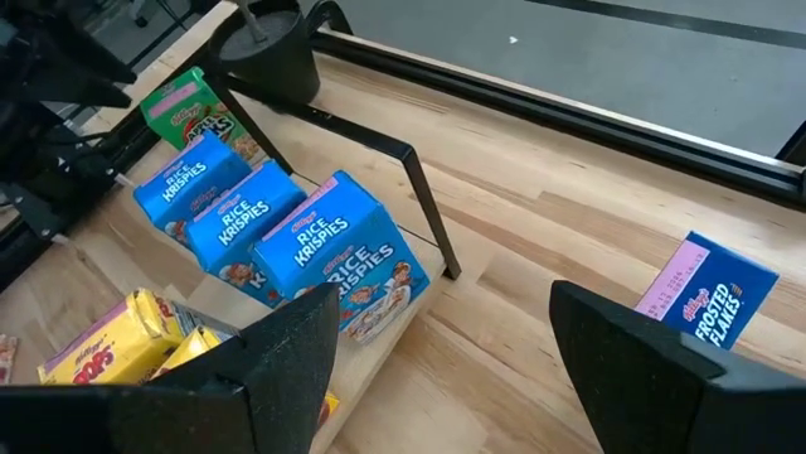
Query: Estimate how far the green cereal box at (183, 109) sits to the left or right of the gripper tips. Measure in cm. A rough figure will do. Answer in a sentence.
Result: To be in line with the green cereal box at (183, 109), the fingertips should slide 25 cm left.
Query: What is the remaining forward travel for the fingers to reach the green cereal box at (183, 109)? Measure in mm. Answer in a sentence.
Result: Depth-wise, along the approach, the green cereal box at (183, 109) lies in front of the fingers by 342 mm.
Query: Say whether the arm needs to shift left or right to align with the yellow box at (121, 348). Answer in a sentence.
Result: Horizontally, the yellow box at (121, 348) is offset from the gripper to the left.
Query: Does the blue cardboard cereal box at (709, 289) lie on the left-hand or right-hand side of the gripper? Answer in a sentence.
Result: For alignment with the blue cardboard cereal box at (709, 289), the direction of travel is right.
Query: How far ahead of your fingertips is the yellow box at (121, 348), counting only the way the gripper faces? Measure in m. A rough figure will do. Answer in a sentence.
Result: Along where the gripper points, the separation between its tips and the yellow box at (121, 348) is 0.09 m.
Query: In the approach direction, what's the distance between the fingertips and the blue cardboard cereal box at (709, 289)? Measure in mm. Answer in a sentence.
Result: The along-axis distance from the fingertips to the blue cardboard cereal box at (709, 289) works out to 85 mm.
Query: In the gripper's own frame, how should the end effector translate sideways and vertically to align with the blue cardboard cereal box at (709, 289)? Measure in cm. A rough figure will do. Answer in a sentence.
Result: To center the blue cardboard cereal box at (709, 289) on the tool axis, the gripper moves 14 cm right and 5 cm down.
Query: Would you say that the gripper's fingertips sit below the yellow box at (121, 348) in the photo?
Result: No.
